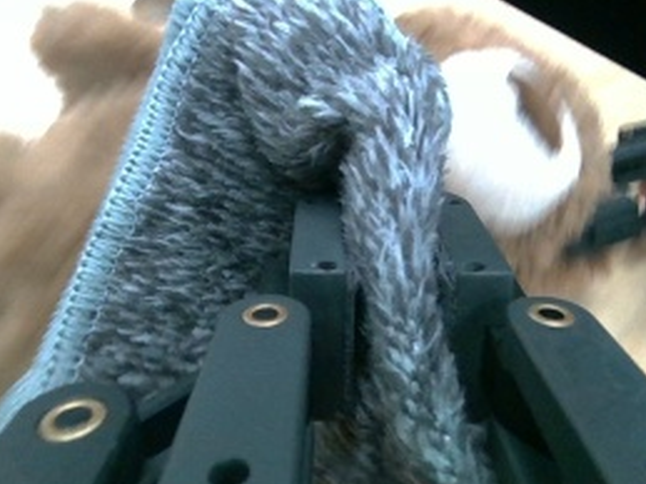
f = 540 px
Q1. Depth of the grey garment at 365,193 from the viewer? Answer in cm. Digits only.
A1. 9.2

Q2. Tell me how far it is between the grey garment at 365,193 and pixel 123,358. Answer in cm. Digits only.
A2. 5.6

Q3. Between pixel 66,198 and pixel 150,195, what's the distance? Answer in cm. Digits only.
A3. 17.8

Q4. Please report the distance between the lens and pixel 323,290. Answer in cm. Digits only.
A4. 8.3

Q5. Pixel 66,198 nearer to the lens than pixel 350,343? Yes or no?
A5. No

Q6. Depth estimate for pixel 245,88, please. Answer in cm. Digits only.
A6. 10.4

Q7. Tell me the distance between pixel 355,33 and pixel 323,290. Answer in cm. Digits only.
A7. 4.8

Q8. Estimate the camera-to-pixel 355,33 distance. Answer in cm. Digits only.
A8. 9.8

